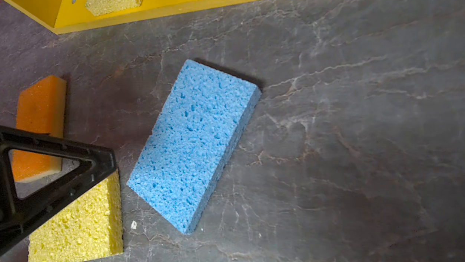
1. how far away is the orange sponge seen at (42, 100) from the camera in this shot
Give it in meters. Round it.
0.31
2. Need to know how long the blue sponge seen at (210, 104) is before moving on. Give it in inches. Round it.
5
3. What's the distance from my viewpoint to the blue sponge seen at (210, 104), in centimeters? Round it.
20
